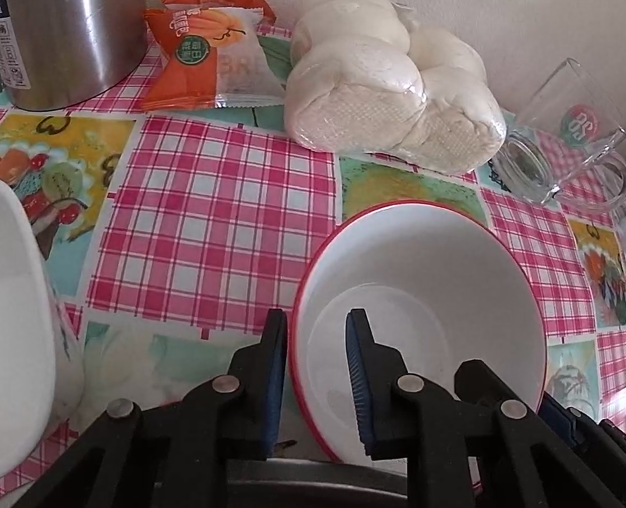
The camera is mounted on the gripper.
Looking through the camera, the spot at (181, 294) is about 6 inches away.
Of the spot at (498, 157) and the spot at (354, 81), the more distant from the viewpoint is the spot at (498, 157).
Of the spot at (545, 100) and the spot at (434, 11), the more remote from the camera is the spot at (434, 11).
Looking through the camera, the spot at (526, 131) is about 9 inches away.
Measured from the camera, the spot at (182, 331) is 6 inches away.
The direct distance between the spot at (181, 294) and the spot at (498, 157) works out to 10 inches.
